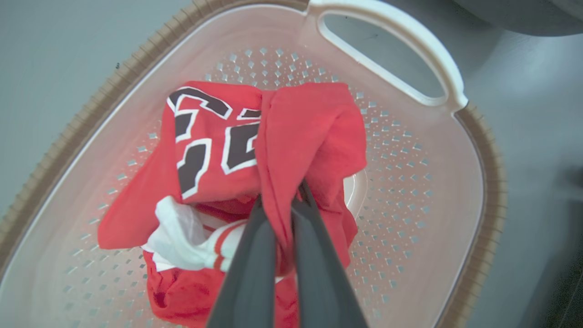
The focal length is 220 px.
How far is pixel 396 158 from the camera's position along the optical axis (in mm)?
197

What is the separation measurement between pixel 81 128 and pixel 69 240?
0.296 feet

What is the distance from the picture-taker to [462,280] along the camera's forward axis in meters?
0.120

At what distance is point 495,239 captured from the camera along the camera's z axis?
0.387ft

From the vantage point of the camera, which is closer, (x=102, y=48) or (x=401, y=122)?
(x=401, y=122)

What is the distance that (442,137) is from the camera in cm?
15.1

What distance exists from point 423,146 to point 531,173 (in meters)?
0.285

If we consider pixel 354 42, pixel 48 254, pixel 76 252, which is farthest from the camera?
pixel 354 42

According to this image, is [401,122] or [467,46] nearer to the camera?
[401,122]

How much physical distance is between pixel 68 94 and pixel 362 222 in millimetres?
341

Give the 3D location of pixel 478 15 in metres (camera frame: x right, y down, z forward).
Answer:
(0.226, -0.172, 0.257)

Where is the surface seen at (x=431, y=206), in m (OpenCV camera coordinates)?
(0.103, 0.036, 0.161)

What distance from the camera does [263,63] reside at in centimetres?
19.4

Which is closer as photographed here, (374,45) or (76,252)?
(76,252)

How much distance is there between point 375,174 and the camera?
0.758 ft

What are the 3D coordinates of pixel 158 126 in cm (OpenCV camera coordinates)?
(-10.5, -2.4, 17.3)

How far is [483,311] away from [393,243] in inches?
9.30

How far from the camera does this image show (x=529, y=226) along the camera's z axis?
0.296 meters

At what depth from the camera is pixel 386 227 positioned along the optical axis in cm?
19.6

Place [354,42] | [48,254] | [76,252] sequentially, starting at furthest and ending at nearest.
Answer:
[354,42] > [76,252] > [48,254]

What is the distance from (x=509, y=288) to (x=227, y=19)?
0.452 metres

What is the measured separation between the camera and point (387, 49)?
310 millimetres

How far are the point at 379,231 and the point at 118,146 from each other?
8.70 inches
